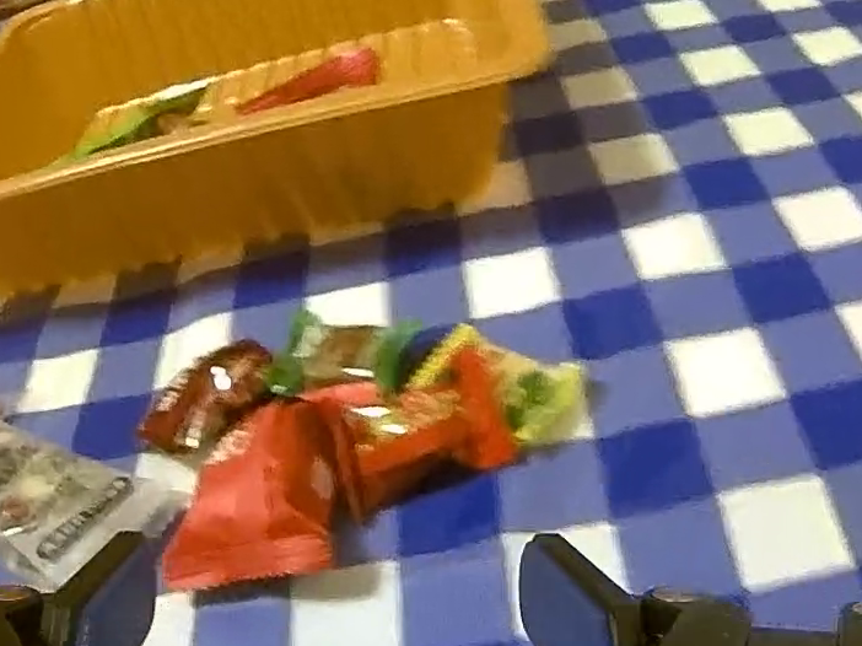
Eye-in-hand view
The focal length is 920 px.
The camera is nineteen centimetres above the table.
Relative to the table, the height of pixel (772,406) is zero centimetres.
